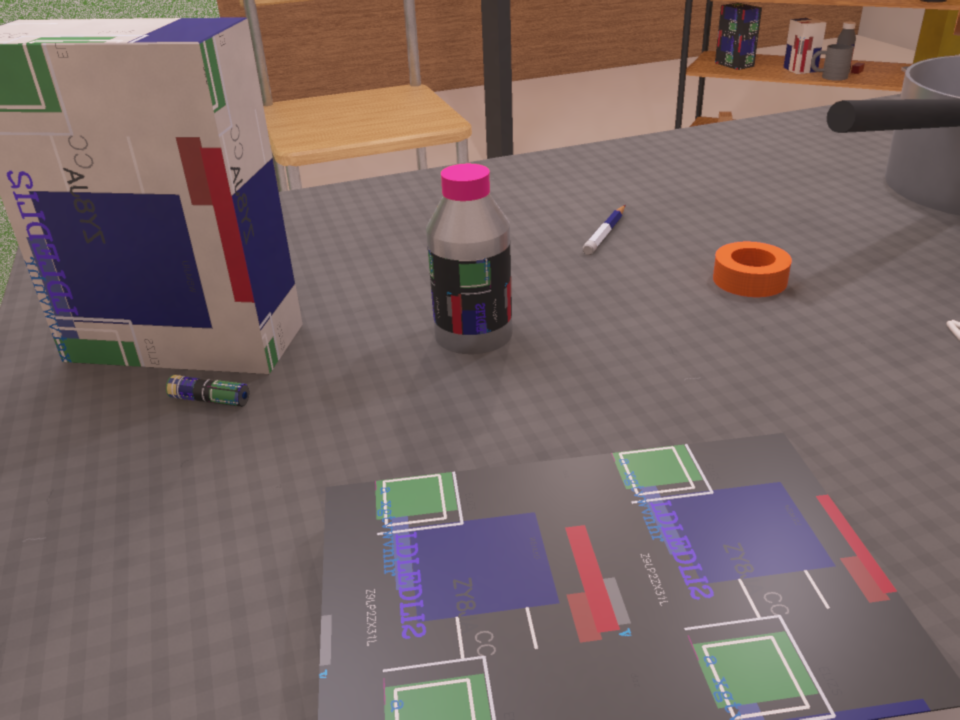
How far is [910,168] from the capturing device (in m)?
0.733

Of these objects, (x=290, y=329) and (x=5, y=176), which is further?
(x=290, y=329)

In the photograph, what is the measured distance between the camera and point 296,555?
0.411 m

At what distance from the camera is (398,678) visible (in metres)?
0.320

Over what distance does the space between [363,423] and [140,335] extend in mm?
168

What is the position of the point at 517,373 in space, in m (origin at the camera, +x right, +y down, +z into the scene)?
(0.024, 0.009, 0.537)

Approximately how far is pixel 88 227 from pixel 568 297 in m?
0.323

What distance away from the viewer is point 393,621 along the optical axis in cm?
34.3

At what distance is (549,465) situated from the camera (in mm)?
422

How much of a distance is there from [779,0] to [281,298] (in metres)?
2.049

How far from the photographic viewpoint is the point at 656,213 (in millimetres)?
741

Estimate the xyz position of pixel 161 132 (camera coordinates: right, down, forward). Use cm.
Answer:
(-17.7, -12.6, 46.6)

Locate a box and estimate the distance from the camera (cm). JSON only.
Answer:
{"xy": [146, 192], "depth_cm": 48.9}

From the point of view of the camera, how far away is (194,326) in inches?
21.11

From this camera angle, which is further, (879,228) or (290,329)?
(879,228)

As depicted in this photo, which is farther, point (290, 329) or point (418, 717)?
point (290, 329)

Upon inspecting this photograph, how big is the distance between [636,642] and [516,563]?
0.063 m

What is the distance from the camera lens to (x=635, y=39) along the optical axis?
3.995 metres
